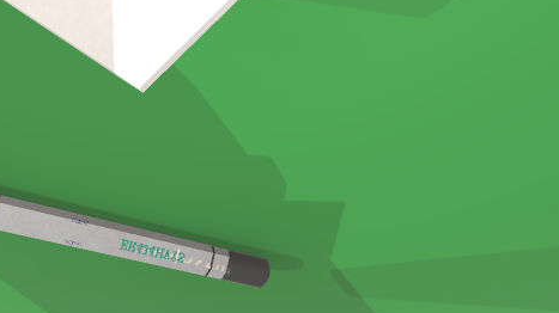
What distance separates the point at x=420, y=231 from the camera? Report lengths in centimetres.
Roughly 13.5 centimetres from the viewpoint.
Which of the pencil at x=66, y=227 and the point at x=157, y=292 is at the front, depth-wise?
The pencil at x=66, y=227 is closest.
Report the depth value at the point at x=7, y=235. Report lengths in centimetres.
The depth is 13.3 centimetres.
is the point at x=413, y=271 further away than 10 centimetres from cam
yep
